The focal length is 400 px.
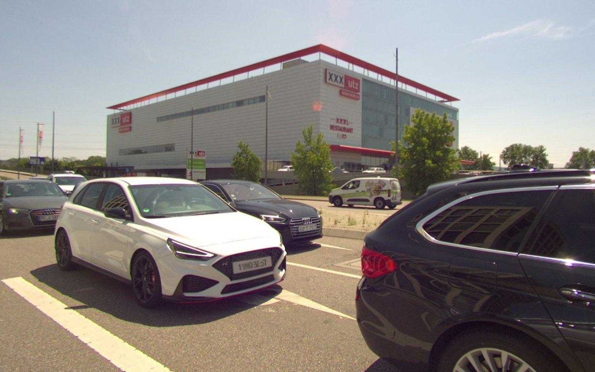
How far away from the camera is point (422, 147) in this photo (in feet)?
106

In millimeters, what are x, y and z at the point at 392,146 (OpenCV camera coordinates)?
(8647, -3508, 35820)

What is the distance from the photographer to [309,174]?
42132 millimetres

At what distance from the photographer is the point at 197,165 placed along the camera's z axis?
56406 mm

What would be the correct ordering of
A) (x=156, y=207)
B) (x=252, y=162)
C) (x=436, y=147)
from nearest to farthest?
(x=156, y=207)
(x=436, y=147)
(x=252, y=162)

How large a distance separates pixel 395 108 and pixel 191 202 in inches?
1030

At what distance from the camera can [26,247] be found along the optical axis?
8.51 metres

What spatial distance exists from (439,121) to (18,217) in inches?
1226

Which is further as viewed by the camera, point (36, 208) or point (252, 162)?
point (252, 162)

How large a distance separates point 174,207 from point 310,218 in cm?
282

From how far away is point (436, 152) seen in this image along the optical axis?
32.5 metres

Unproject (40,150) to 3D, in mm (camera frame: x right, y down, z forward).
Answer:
(-47759, -6448, 73690)

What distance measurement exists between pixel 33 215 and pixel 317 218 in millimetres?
7267

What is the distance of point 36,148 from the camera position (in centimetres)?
7421

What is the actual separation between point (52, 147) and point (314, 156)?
44136mm

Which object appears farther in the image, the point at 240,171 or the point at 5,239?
the point at 240,171

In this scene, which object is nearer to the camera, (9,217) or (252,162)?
(9,217)

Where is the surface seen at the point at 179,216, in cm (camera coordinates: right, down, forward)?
(-143, 35, 484)

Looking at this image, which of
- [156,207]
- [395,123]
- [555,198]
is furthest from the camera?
[395,123]

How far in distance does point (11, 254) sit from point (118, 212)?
14.7ft

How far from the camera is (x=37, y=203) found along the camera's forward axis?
10.2 m

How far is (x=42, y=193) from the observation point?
12.0 m

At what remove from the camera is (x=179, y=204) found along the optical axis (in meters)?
6.20
